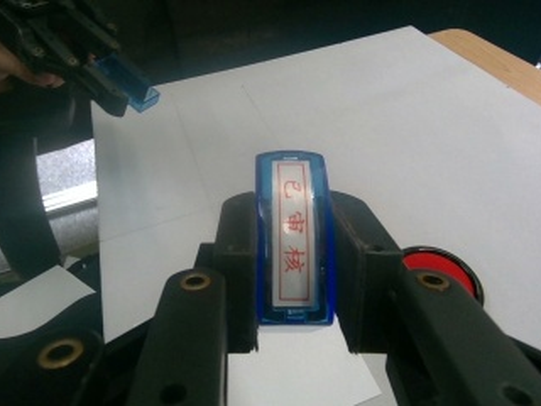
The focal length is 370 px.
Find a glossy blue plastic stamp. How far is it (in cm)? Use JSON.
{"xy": [295, 266], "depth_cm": 9.2}
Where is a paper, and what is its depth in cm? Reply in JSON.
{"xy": [36, 301], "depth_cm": 34.0}
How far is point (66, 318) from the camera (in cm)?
32.3
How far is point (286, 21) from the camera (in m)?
1.15
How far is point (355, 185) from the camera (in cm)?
35.8
